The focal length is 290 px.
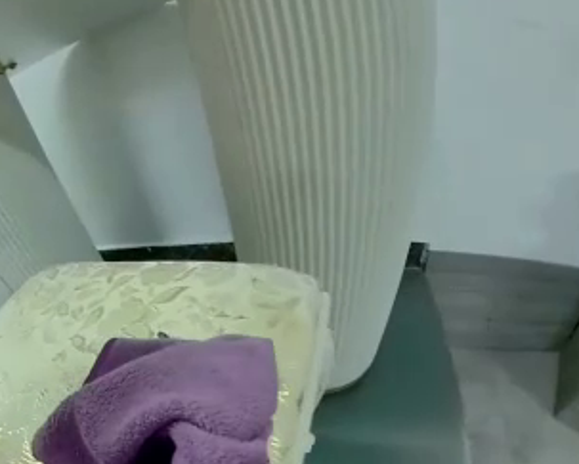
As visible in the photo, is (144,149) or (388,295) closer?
(388,295)

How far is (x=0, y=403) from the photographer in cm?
11.1

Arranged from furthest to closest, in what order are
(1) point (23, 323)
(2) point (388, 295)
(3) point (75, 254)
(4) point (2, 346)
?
(3) point (75, 254) > (2) point (388, 295) > (1) point (23, 323) > (4) point (2, 346)

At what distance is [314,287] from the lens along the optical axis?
0.733ft

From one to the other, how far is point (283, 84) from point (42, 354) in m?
0.30

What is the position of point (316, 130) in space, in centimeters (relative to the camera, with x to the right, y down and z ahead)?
(2.7, -9.5, 28.6)

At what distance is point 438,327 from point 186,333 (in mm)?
721

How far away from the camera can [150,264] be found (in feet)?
0.80

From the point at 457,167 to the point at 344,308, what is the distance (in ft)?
1.81

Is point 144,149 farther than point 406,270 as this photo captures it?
No

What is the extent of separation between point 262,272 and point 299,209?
133mm

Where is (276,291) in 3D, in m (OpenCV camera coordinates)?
(-0.009, 0.041, 0.204)

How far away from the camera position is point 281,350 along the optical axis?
161 millimetres

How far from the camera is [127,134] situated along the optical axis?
0.72 m

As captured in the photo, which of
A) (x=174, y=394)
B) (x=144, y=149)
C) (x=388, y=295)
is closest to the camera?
(x=174, y=394)

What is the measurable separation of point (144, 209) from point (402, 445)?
918 mm

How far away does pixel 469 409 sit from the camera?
0.77 m

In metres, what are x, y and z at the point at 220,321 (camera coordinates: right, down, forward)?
(-0.043, 0.057, 0.176)

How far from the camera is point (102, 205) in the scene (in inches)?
32.83

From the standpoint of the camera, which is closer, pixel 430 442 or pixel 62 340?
pixel 62 340

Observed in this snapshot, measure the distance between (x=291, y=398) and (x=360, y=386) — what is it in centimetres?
51.2

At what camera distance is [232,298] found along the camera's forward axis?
19.5cm

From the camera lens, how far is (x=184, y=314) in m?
0.18
